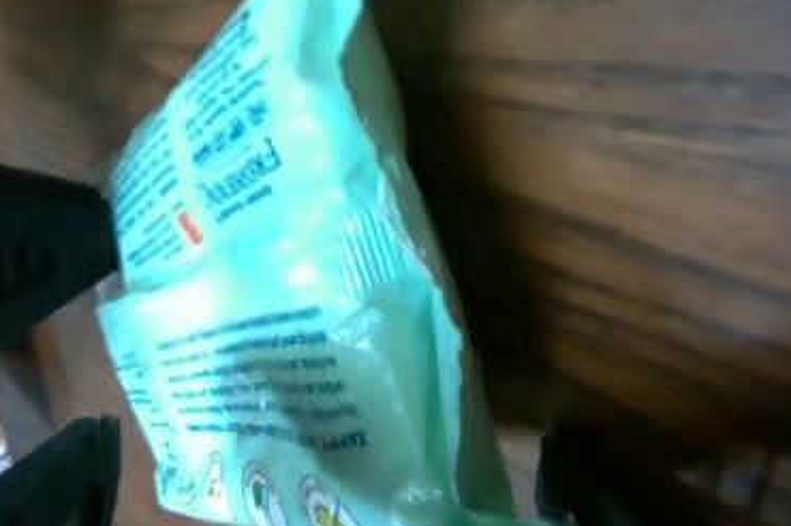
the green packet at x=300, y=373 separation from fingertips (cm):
1.2
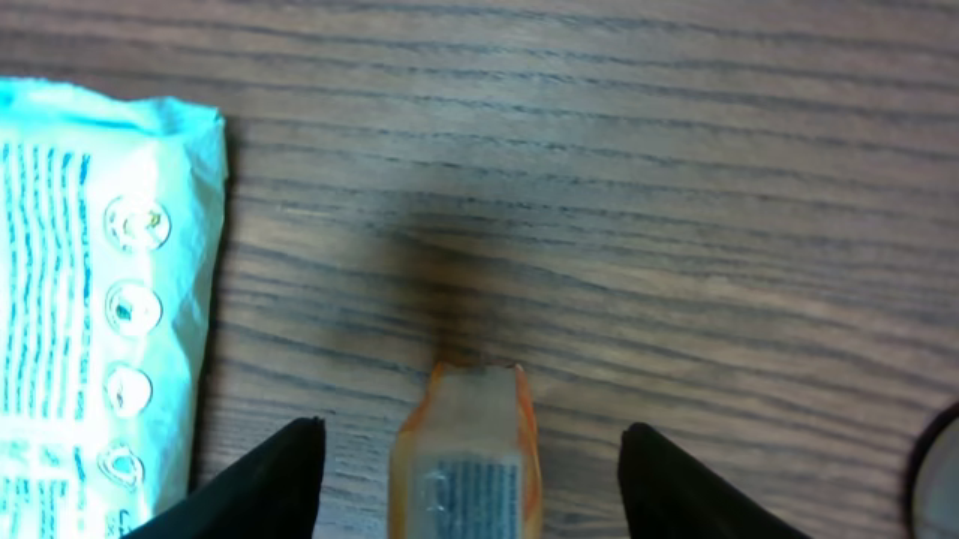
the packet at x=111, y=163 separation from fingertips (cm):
9.7
